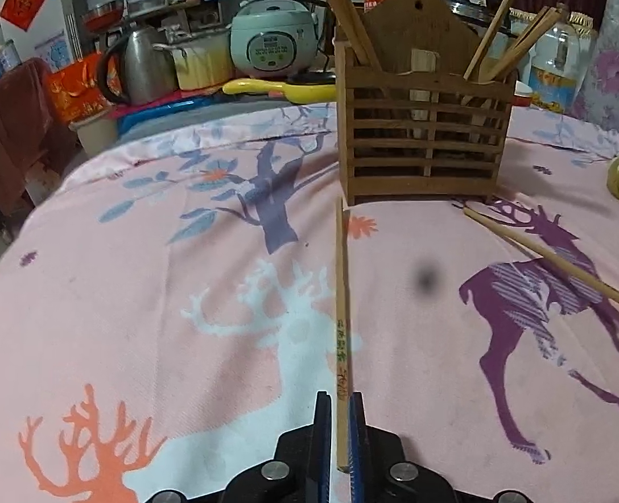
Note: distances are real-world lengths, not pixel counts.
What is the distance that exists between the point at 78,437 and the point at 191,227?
0.182m

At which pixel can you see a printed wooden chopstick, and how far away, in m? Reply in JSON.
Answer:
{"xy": [342, 292], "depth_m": 0.208}

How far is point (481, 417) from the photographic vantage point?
138mm

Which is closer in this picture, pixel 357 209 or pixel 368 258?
pixel 368 258

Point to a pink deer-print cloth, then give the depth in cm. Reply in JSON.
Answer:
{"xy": [110, 326], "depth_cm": 19.8}

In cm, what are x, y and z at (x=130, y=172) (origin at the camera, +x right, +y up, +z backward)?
(-23.5, 11.3, -41.2)

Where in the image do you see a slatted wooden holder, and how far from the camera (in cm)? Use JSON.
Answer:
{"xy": [422, 155], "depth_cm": 27.8}

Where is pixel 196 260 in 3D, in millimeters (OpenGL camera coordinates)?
(-81, -5, -243)

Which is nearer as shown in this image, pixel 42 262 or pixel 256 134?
pixel 42 262

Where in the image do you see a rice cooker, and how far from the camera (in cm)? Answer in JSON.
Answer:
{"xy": [270, 44], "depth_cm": 72.7}

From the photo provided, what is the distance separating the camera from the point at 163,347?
18.4cm

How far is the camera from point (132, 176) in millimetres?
399

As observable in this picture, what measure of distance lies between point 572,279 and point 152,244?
331 mm

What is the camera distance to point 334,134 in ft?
1.393

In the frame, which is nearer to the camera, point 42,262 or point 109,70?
point 42,262

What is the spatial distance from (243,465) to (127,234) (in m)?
0.234

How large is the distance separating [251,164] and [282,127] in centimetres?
11.4

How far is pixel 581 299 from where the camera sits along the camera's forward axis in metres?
0.193

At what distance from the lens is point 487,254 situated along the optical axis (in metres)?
0.236

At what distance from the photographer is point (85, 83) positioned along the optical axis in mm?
1405

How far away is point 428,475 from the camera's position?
0.067 meters
